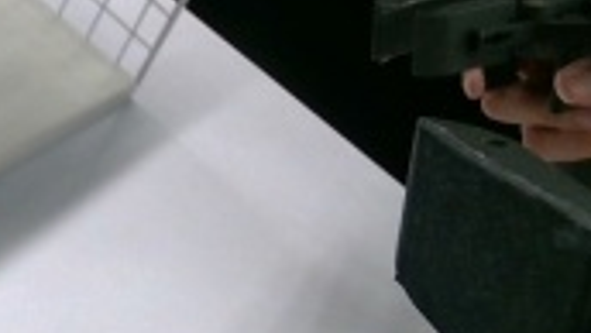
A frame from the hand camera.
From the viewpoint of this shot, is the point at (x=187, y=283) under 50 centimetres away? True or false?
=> True
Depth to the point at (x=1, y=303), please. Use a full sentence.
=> The camera sees the point at (x=1, y=303) at a depth of 30.2 centimetres.
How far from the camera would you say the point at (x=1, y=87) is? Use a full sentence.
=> From the viewpoint of this photo, the point at (x=1, y=87) is 37.8 centimetres away.
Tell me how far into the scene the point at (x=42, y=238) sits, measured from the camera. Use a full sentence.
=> Looking through the camera, the point at (x=42, y=238) is about 34.1 centimetres away.
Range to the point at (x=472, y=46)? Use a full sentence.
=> The point at (x=472, y=46) appears at a camera distance of 30.0 centimetres.
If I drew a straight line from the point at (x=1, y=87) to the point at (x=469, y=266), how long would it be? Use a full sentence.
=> The distance from the point at (x=1, y=87) to the point at (x=469, y=266) is 33.3 centimetres.
